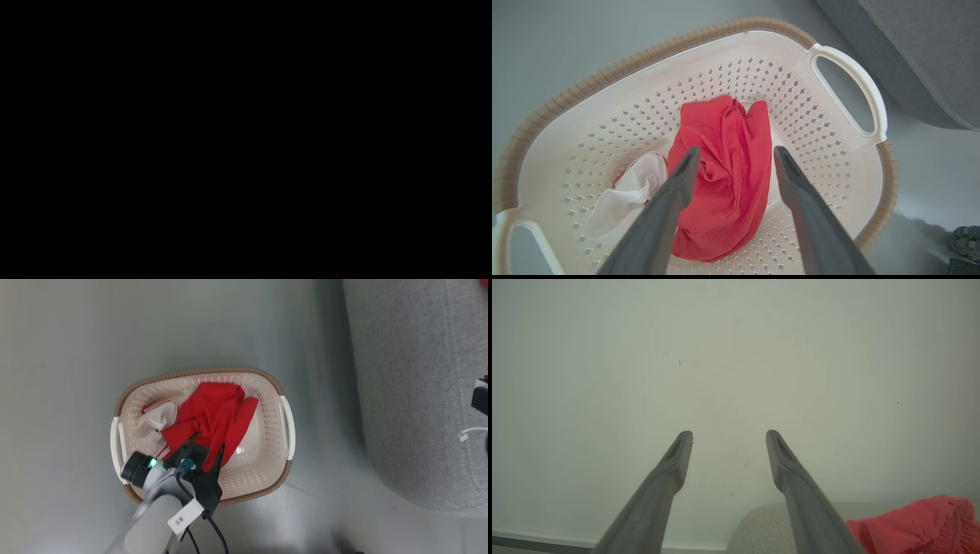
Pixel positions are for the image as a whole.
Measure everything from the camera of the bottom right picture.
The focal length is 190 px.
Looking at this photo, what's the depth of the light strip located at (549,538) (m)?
The distance between the lens and the light strip located at (549,538) is 0.504 metres.
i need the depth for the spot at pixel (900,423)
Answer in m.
Along the camera's viewing axis, the spot at pixel (900,423) is 0.485 metres out.
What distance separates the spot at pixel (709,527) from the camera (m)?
The scene depth at the spot at pixel (709,527) is 0.535 metres.
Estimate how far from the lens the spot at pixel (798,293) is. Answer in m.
The distance from the camera to the spot at pixel (798,293) comes out to 0.398 metres.
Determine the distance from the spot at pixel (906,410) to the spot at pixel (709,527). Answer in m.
Straight-line distance, the spot at pixel (906,410) to the spot at pixel (709,527): 0.627 metres.
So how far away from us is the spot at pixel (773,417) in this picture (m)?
From the viewpoint of this photo, the spot at pixel (773,417) is 0.466 metres away.
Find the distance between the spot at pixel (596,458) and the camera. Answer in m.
Judging by eye, the spot at pixel (596,458) is 0.468 metres from the camera.
